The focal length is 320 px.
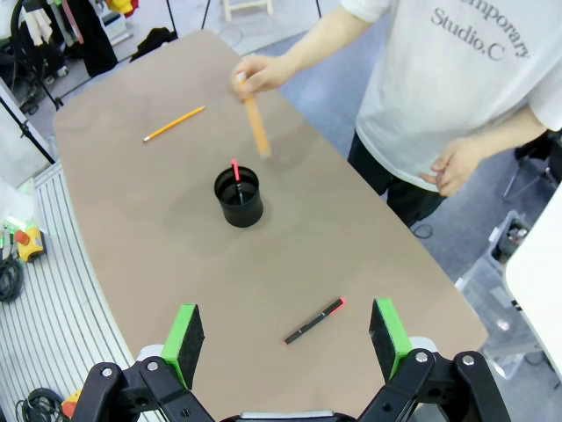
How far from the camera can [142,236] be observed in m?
0.635

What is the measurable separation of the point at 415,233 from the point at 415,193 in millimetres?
860

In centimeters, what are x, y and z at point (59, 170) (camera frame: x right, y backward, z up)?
(-74.0, -88.1, 16.1)

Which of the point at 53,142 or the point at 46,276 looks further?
the point at 53,142

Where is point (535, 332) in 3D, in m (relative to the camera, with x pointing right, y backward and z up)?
(0.573, -0.523, -0.255)

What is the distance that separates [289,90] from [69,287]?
6.027 feet

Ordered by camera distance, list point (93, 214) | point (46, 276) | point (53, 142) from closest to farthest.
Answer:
point (93, 214), point (46, 276), point (53, 142)

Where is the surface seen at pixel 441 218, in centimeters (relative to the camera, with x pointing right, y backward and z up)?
(89.9, -164.4, 0.5)

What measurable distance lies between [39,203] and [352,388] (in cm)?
103.3

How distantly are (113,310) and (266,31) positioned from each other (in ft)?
8.345

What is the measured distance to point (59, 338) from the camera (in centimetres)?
66.5

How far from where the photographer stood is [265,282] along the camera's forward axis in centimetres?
59.0

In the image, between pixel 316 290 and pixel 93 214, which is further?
pixel 93 214

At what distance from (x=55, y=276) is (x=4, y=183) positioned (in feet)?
1.060

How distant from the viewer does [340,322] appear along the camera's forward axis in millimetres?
555

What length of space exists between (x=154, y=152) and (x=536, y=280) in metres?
0.960

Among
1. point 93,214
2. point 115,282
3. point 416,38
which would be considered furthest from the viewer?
point 93,214

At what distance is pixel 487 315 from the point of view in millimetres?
1322

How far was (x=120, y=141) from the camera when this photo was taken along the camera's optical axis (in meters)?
0.745

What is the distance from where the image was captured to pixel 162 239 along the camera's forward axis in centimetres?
63.1

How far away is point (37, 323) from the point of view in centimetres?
67.8

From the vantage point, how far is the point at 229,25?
7.984 ft

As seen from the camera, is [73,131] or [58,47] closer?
[73,131]
